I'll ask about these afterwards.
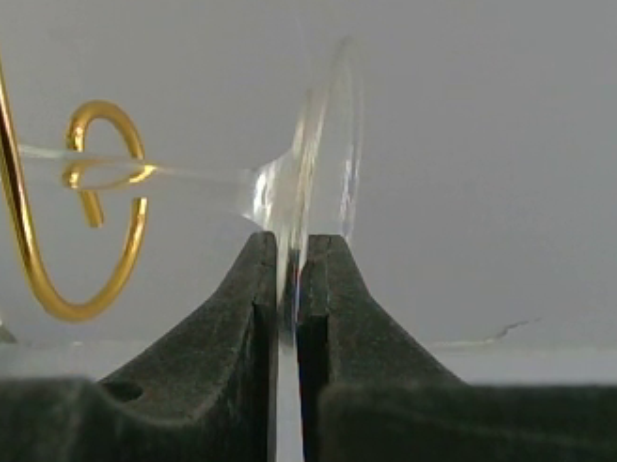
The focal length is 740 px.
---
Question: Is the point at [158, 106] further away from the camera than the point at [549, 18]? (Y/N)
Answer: Y

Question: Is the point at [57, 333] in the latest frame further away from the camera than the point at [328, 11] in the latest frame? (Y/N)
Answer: Y

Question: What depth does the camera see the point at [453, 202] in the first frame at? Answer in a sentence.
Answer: That's 17.5 in.

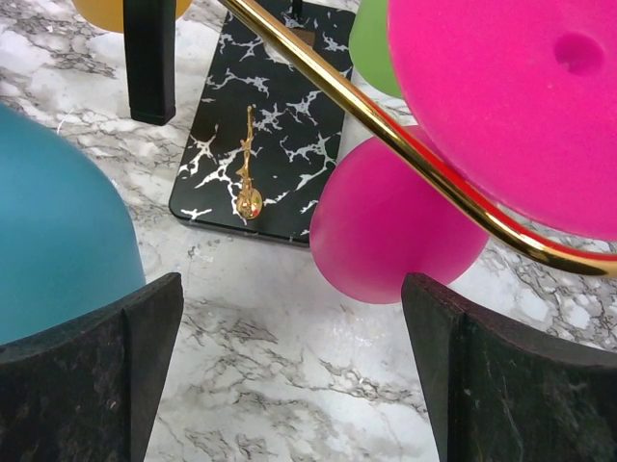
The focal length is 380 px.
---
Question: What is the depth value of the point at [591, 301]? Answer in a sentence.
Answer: The depth is 14.2 in.

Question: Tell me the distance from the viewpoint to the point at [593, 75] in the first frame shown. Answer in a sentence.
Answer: The camera is 14.3 in from the point at [593, 75] in the first frame shown.

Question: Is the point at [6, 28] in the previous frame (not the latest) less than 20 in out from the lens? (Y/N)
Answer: Y

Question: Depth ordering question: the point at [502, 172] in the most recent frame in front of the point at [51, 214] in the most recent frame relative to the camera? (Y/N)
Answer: Y

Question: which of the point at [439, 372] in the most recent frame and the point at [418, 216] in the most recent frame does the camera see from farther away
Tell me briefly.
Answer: Probably the point at [418, 216] in the most recent frame.

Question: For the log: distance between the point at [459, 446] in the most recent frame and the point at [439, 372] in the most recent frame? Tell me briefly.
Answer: Estimated: 0.8 in.

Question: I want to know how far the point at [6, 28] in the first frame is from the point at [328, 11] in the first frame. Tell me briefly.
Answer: Best guess: 6.9 in.

